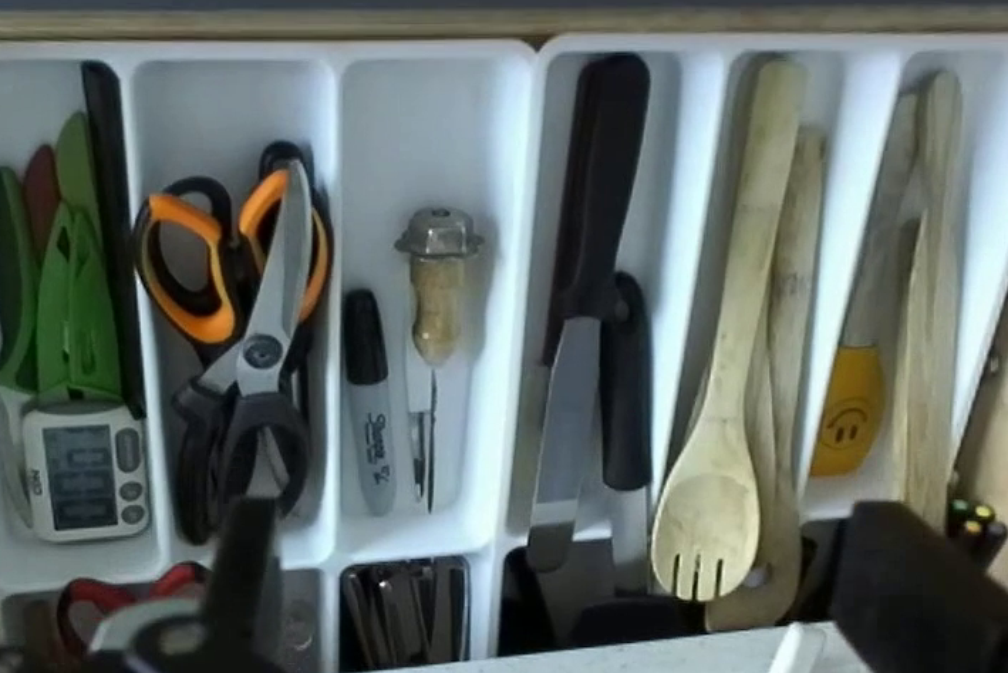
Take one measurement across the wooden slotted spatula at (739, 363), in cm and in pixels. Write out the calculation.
True span ≈ 29.6 cm
Endpoints: (692, 599), (799, 66)
Span in pixels = √((799 - 692)² + (599 - 66)²) = 544 px
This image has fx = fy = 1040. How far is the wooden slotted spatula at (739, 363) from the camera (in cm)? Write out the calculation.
Depth = focal length × true span / span in pixels = 1040 × 29.6 / 544 = 56.6 cm
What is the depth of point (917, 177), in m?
0.580
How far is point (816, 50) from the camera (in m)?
0.506
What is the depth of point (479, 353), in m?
0.572
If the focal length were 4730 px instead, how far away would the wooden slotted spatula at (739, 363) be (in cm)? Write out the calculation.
Depth = focal length × true span / span in pixels = 4730 × 29.6 / 544 = 257.4 cm
